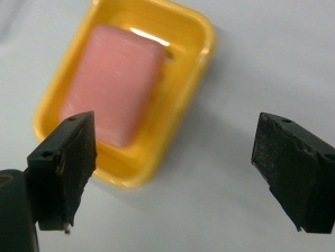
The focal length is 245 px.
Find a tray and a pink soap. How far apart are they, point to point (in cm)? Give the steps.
Tray: at (187, 96), depth: about 15.9 cm
Pink soap: at (115, 84), depth: about 16.0 cm
Gap across the image: about 4.7 cm
Depth gap = 16.0 - 15.9 = 0.1 cm
Straight-line distance = sqrt(gap across the image^2 + depth gap^2) = sqrt(4.7^2 + 0.1^2) = 4.7 cm
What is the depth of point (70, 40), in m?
0.21
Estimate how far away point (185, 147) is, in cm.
19.1
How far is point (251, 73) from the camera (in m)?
0.19
